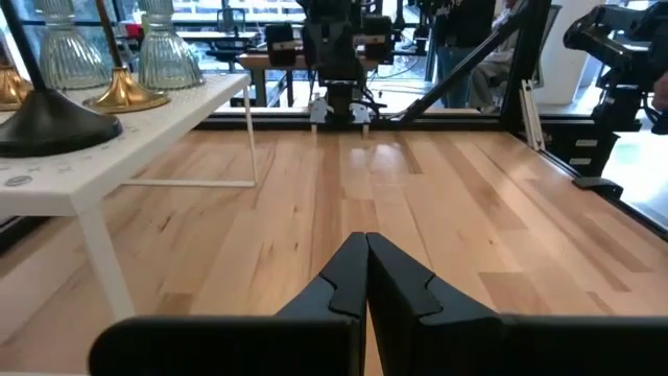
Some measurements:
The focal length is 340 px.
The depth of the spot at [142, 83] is 13.8 inches.
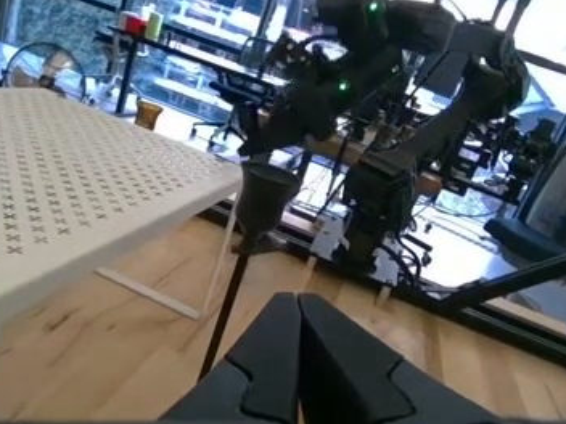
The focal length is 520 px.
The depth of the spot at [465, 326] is 28.7 inches.
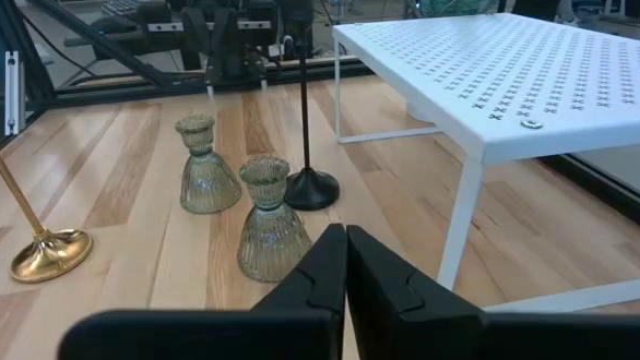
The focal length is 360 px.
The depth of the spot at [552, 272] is 11.8 inches.
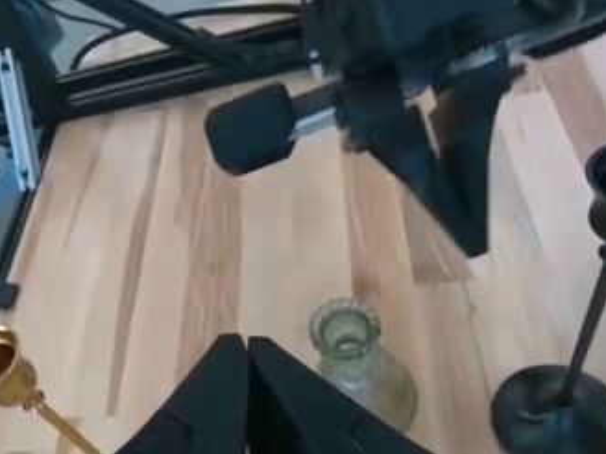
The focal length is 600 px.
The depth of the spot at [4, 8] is 22.6 inches.
